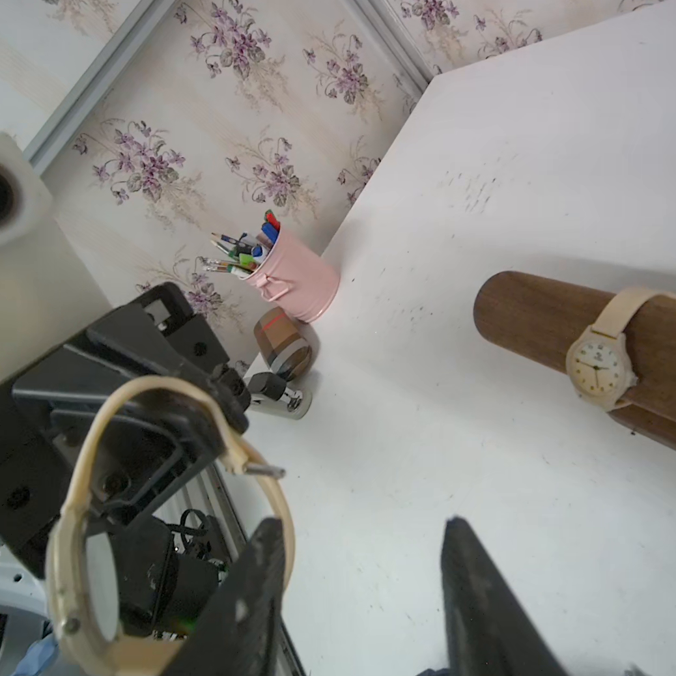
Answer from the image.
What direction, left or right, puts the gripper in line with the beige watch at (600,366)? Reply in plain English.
From the hand's current position, the beige watch at (600,366) is to the right.
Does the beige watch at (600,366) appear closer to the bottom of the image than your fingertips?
No.
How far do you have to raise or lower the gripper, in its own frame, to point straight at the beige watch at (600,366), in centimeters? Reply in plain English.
The up/down move of the end effector in its own frame that lines it up with the beige watch at (600,366) is 4.6 centimeters down.
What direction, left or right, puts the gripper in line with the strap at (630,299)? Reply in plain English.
From the hand's current position, the strap at (630,299) is to the right.
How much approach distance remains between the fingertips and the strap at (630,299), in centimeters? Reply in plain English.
The approach-axis offset between the TCP and the strap at (630,299) is 14.3 centimeters.
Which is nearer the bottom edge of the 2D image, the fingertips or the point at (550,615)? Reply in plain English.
The point at (550,615) is nearer the bottom of the 2D image than the fingertips.
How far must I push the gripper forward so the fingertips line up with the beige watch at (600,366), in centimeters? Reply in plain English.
To be level with the beige watch at (600,366), the gripper must still advance 12.6 centimeters.
